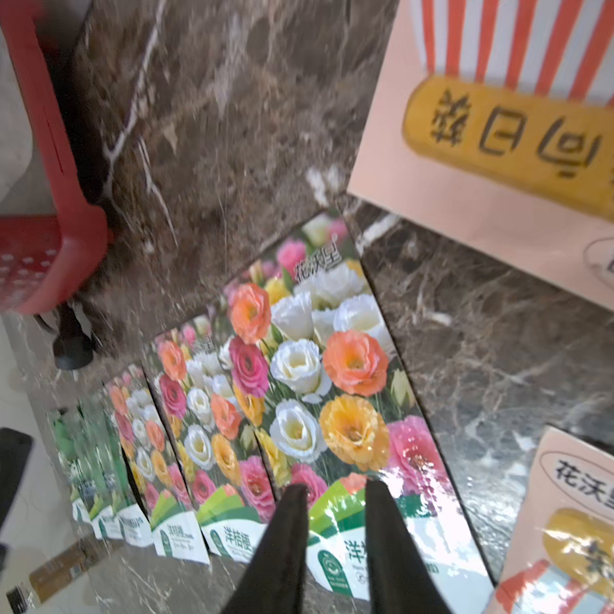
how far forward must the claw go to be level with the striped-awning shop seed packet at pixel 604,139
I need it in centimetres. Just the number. 3.5
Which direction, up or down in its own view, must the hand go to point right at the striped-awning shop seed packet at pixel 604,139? up
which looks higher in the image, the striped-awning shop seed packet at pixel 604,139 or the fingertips the striped-awning shop seed packet at pixel 604,139
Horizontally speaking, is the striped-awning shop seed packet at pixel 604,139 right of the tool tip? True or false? true
